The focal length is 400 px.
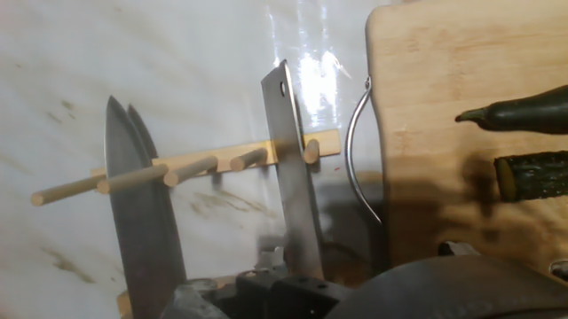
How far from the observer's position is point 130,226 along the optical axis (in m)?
0.312

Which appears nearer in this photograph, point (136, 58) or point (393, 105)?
point (393, 105)

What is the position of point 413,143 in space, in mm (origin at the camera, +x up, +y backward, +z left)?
(15, -317, -97)

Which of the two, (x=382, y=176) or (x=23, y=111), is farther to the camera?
(x=23, y=111)

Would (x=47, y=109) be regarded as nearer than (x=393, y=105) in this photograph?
No

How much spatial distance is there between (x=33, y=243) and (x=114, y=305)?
0.305ft

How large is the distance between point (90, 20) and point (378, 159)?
0.895ft

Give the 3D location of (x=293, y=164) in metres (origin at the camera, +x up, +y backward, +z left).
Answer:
(-0.002, -0.274, -0.002)

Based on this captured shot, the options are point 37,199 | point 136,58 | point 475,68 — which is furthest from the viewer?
point 136,58

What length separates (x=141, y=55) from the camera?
1.133 feet

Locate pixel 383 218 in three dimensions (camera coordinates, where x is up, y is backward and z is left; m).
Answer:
(-0.047, -0.332, -0.078)

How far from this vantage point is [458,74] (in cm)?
31.0

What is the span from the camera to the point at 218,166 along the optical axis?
32.8cm

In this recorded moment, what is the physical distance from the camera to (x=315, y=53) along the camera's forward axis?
1.101ft

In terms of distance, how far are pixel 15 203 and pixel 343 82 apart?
31.1 cm

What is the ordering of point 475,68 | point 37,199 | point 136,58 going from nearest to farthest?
1. point 37,199
2. point 475,68
3. point 136,58

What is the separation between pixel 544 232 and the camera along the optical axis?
1.033ft

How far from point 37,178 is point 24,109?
6.2 cm

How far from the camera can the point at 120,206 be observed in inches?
12.13

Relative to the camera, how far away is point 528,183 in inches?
11.13

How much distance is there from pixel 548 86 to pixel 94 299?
41.8 centimetres

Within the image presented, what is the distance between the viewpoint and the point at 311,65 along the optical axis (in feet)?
1.103

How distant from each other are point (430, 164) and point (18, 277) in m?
0.378
